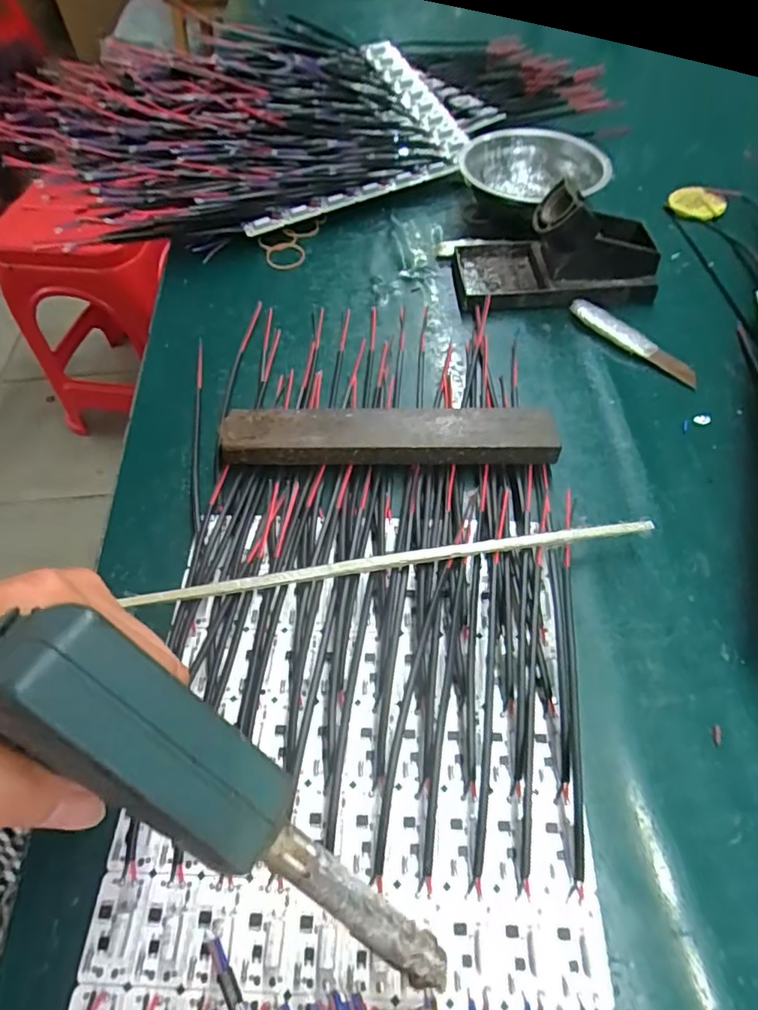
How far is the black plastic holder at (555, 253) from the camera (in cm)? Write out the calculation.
Edges: (451, 263), (659, 253)
True size ≈ 15.9 cm
Size in the image = √((659 - 451)² + (263 - 253)²) = 208 px
Focal length ≈ 550 px
Distance = focal length · true size / size in the image = 550 · 15.9 / 208 = 42.0 cm
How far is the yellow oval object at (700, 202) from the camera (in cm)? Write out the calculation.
Edges: (667, 198), (726, 208)
True size ≈ 5.4 cm
Size in the image = √((726 - 667)² + (208 - 198)²) = 60 px
Distance = focal length · true size / size in the image = 550 · 5.4 / 60 = 49.5 cm
